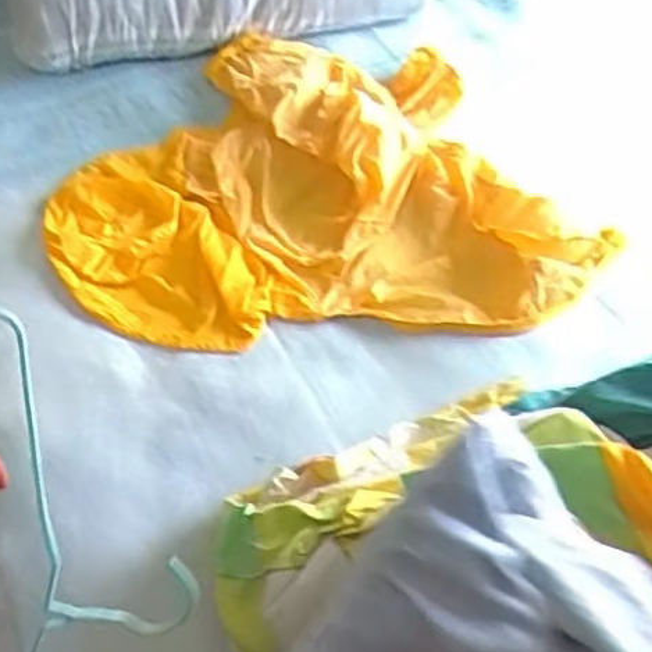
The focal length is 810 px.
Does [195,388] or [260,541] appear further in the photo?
[195,388]

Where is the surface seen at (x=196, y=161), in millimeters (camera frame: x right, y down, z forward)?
(-162, -206, 1015)

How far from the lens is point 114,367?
2.816 feet

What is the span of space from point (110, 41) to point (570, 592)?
38.86 inches

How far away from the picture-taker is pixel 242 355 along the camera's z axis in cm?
87.3

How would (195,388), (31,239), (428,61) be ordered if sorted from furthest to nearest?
(428,61) > (31,239) > (195,388)

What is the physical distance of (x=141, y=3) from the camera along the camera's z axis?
46.41 inches

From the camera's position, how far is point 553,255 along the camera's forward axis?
90.4 cm

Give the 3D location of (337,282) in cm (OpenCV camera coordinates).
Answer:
(1.2, -4.9, 91.9)

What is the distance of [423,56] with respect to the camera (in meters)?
1.071

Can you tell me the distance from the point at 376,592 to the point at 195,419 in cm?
36.8

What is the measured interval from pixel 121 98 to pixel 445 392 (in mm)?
627

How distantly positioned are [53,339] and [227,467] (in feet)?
0.773

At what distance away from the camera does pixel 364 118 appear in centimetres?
99.9

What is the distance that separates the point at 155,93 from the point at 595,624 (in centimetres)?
91.3

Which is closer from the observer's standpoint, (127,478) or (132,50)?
(127,478)

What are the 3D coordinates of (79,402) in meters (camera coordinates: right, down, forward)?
(-0.245, 0.076, 0.804)

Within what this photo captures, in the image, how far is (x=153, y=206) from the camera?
98.7cm

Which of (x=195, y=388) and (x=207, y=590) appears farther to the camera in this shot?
(x=195, y=388)

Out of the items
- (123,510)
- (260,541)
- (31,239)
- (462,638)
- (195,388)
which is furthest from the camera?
(31,239)

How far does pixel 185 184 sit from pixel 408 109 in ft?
1.036

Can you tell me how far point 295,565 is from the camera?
2.069ft

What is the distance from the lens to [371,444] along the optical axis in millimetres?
744
